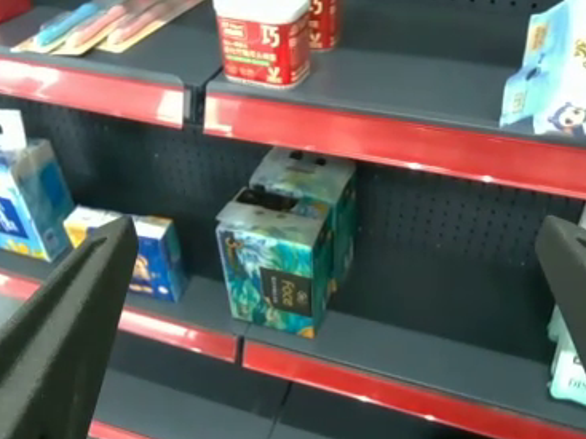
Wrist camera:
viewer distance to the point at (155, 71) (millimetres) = 527
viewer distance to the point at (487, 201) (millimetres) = 807
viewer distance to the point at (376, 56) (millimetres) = 558
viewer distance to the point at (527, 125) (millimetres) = 443
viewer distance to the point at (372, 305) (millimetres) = 790
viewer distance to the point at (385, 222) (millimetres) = 891
